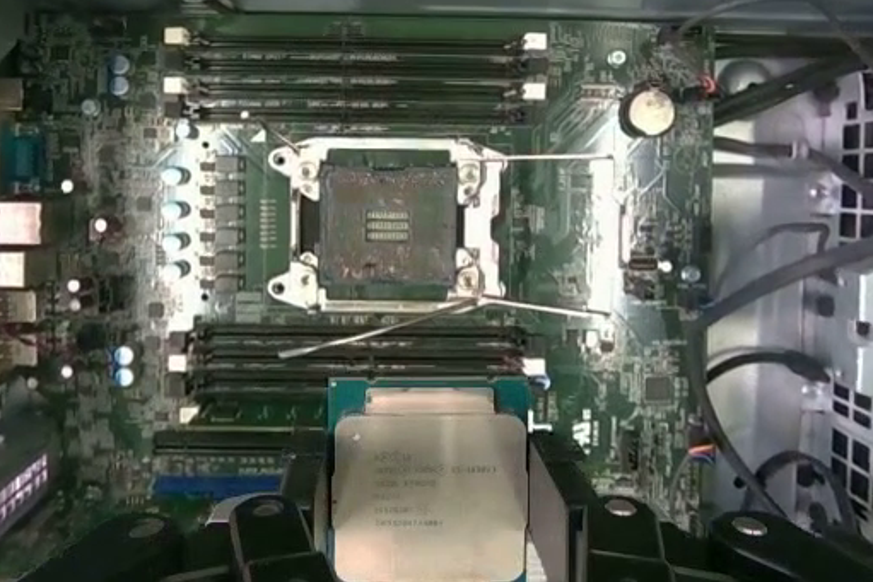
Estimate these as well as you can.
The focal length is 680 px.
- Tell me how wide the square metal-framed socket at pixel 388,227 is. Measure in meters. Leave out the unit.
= 0.086
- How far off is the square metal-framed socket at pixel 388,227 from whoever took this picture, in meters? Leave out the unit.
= 0.294
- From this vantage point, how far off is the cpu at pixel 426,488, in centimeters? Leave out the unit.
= 15.1
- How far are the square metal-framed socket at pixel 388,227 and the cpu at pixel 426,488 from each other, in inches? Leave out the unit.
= 6.0
